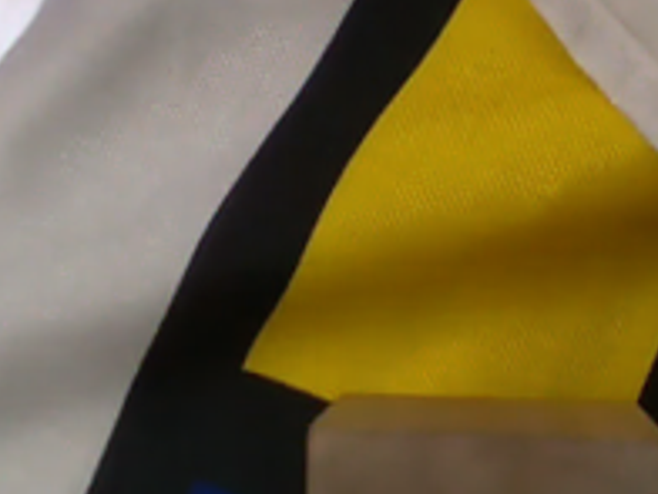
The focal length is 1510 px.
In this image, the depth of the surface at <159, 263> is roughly 13 inches.
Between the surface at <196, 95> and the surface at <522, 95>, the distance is 3 inches.
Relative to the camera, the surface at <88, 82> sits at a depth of 13 inches.
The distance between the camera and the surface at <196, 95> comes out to 13 inches.
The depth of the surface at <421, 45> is 13 inches.
